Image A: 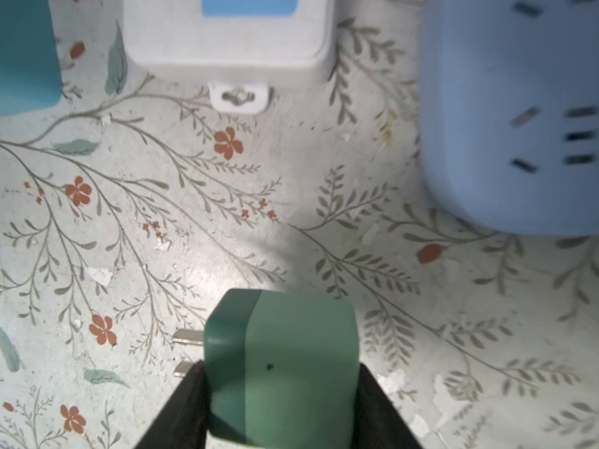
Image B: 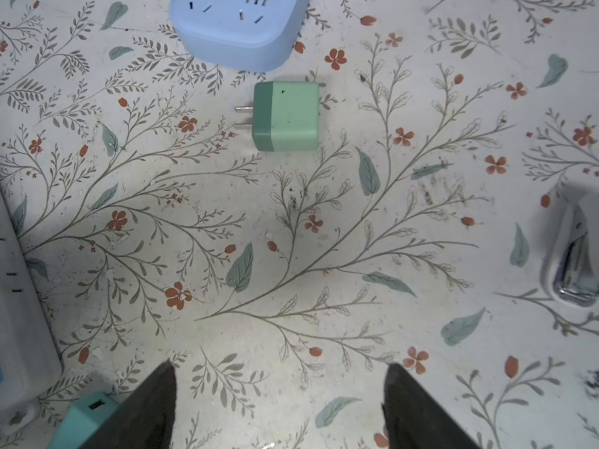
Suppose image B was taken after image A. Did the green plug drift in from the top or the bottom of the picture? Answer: the bottom
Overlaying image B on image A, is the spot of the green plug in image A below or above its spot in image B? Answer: below
